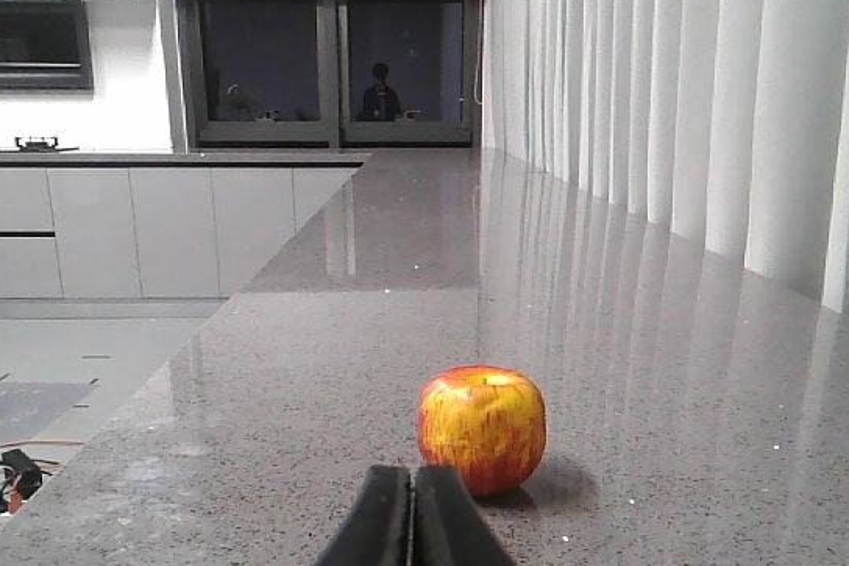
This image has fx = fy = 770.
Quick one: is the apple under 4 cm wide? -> nope
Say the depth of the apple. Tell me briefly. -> In this image, the depth of the apple is roughly 39.7 cm.
